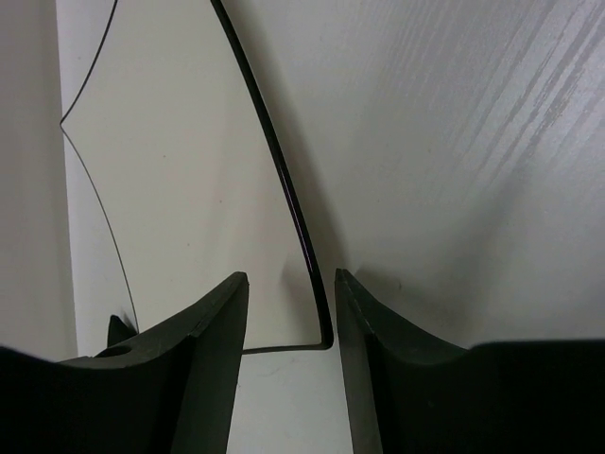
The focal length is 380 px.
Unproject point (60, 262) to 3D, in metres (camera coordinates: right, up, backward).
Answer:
(-0.327, -0.044, -0.497)

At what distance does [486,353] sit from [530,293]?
9.4cm

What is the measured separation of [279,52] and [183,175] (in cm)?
11.1

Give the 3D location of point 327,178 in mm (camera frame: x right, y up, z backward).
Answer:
(10, 22, -158)

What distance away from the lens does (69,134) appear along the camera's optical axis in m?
0.386

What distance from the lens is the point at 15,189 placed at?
405 mm

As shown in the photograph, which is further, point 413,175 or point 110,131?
point 110,131

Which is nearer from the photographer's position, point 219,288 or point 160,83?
point 219,288

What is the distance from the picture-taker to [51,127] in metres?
0.394

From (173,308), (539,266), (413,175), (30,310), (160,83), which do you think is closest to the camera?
(539,266)

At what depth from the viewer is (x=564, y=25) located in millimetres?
94

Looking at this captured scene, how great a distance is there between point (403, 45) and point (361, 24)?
0.020 meters

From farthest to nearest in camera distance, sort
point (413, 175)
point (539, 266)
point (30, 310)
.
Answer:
point (30, 310) → point (413, 175) → point (539, 266)

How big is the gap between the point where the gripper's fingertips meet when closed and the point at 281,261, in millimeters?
42

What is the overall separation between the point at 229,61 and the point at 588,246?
0.170 m

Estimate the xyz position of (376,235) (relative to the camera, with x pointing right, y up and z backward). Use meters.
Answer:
(0.028, -0.002, -0.147)

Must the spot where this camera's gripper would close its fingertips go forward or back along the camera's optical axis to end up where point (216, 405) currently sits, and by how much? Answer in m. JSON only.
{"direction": "back", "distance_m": 0.054}

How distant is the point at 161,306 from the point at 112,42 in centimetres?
20.8

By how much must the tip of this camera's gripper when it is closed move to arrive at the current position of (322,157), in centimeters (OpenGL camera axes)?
(1.3, 5.0, -0.9)

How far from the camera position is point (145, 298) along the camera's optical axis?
0.332 metres

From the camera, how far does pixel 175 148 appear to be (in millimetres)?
241

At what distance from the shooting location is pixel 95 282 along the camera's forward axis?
439 mm

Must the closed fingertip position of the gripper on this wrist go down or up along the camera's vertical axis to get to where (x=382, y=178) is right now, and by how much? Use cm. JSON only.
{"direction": "up", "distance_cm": 3.9}

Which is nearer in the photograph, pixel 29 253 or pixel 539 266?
pixel 539 266

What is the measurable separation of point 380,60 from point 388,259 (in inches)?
2.88

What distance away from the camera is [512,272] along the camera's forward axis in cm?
11.5

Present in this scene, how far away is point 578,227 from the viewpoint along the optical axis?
0.329ft
